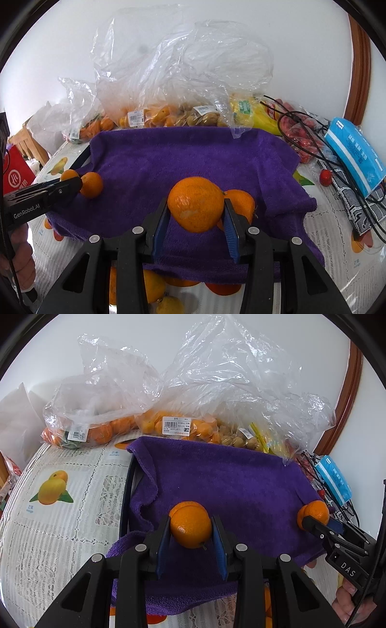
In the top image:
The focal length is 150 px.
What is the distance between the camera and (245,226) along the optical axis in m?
0.08

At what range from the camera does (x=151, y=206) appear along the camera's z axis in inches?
6.74

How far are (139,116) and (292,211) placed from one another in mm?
331

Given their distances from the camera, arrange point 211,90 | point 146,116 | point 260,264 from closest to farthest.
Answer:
point 260,264 < point 211,90 < point 146,116

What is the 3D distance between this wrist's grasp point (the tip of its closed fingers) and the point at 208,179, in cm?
7.3

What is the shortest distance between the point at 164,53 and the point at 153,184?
0.656 ft

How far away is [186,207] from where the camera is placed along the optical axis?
0.307ft

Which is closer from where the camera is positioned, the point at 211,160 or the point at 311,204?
the point at 311,204

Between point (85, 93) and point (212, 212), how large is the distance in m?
0.31

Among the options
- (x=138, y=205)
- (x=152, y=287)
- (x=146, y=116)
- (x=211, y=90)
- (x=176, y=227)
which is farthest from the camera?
(x=146, y=116)

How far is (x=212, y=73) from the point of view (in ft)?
0.71

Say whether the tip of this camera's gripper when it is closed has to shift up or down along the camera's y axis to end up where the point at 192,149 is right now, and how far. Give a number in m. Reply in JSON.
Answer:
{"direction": "up", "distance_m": 0.062}

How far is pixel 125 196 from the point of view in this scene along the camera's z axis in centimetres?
18.4

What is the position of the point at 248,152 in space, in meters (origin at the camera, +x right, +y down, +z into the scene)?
(0.083, -0.018, 0.224)

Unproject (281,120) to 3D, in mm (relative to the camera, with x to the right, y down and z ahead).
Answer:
(168, -86, 248)

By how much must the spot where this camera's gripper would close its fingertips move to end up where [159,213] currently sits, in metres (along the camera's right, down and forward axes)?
(-0.025, -0.004, -0.037)

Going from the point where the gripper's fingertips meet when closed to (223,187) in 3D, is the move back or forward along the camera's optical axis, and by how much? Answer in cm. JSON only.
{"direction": "forward", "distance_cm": 5.7}

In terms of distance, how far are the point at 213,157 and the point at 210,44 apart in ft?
0.58

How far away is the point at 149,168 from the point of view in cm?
22.2

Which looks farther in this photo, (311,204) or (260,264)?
(311,204)

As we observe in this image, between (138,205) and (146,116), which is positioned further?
(146,116)

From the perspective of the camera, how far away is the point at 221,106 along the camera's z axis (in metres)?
0.21

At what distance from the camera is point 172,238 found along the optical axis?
0.14 metres

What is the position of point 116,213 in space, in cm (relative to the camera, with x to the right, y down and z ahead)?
(-10.2, 6.3, 16.4)

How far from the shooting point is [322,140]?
0.21 metres

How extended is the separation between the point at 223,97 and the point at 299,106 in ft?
0.76

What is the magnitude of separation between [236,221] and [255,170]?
131mm
